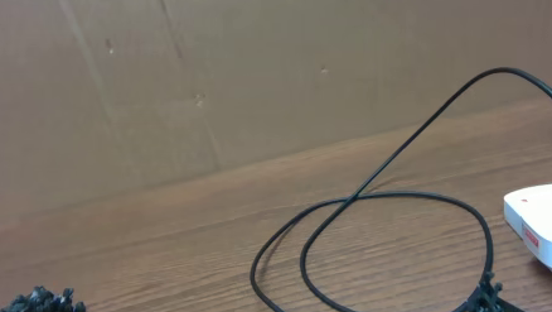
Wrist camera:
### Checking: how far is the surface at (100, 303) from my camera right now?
429 millimetres

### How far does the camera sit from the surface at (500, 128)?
527 millimetres

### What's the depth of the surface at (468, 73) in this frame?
576 millimetres

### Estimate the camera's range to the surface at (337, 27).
562 millimetres

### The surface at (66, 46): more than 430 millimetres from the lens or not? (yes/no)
yes

